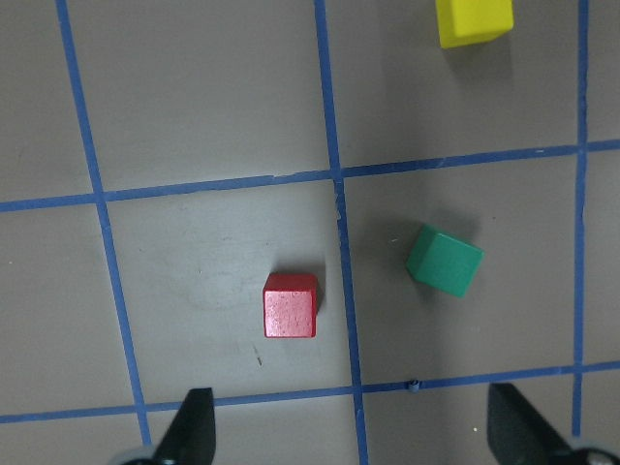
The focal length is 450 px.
Q: Using the yellow cube located at x=468, y=21 as the anchor, say whether the small matte red block located at x=289, y=294 is right or left of it in the image.
A: left
Q: From the camera's view, to reach the small matte red block located at x=289, y=294, which way must the green cube located at x=442, y=262 travel horizontally?
A: left
